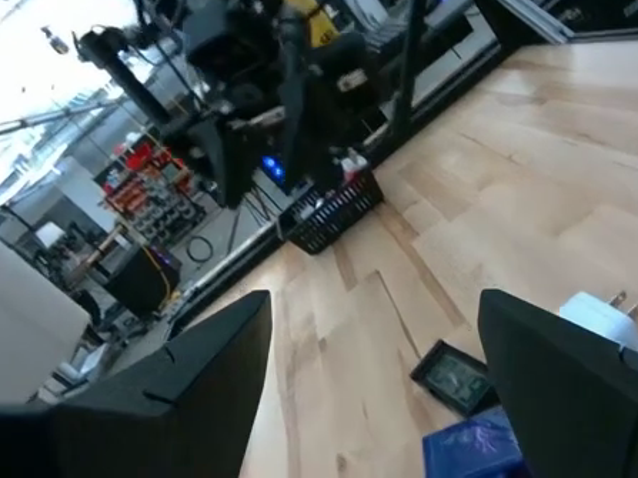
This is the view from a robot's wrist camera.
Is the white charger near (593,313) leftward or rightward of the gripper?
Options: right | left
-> right
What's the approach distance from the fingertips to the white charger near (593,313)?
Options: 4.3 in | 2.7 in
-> 4.3 in
